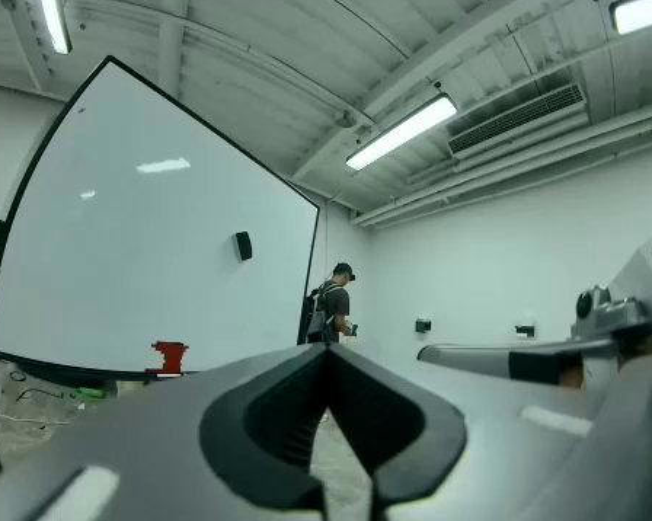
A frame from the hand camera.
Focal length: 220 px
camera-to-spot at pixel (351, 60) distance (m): 1.2
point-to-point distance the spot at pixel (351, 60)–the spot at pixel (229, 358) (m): 1.8
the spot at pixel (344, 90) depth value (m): 1.4
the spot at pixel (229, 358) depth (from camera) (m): 0.7
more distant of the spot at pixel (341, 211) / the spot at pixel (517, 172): spot at pixel (341, 211)
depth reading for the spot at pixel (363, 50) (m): 1.1
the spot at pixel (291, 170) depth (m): 2.5
